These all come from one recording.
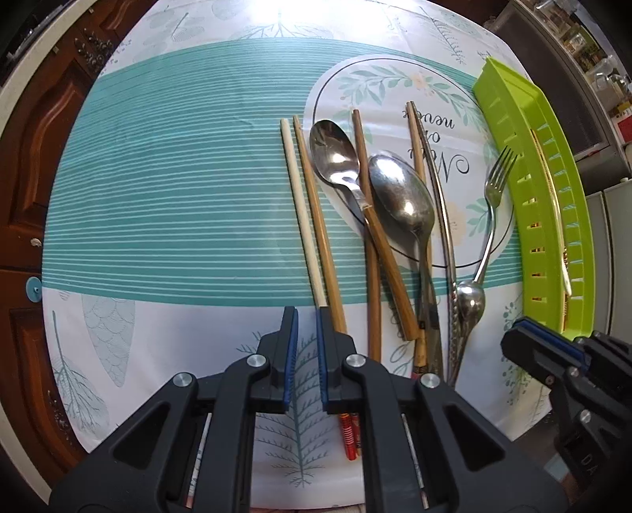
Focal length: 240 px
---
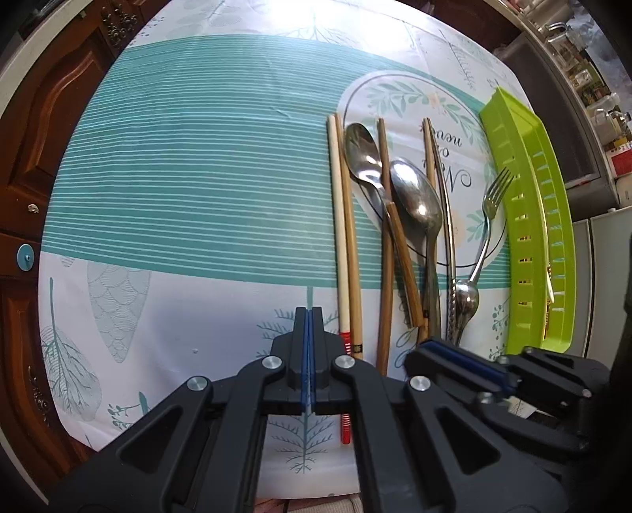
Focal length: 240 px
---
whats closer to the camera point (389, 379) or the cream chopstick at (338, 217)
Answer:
Point (389, 379).
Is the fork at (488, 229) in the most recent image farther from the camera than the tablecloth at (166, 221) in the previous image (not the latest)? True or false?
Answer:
True.
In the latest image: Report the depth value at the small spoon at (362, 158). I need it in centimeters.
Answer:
15.7 cm.
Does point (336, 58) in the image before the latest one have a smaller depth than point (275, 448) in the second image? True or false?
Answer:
False.
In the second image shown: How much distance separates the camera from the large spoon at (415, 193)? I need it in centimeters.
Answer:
15.3 cm.
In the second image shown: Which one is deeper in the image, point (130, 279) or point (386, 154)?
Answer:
Point (386, 154).
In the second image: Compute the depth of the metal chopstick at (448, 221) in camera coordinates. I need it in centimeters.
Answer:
16.6 cm.
